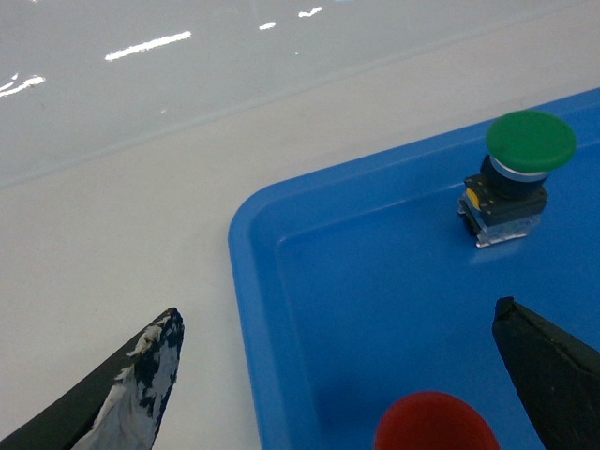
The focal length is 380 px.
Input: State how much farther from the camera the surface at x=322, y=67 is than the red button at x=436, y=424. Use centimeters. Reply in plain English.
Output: Behind the red button at x=436, y=424, at a greater camera distance, sits the surface at x=322, y=67, by 24.0 centimeters.
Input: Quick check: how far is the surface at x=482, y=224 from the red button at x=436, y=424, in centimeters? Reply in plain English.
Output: The direct distance between the surface at x=482, y=224 and the red button at x=436, y=424 works out to 12.8 centimeters.
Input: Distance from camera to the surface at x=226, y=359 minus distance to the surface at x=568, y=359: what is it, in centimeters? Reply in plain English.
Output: The surface at x=226, y=359 is more remote from the camera than the surface at x=568, y=359 by 13.6 centimeters.
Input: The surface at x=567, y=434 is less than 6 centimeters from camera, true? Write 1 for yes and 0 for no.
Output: 0
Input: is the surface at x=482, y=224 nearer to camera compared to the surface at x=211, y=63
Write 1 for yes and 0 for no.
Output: 1
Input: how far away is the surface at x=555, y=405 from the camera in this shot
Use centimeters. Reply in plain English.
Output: From where the picture was taken, the surface at x=555, y=405 is about 7.9 centimeters away.
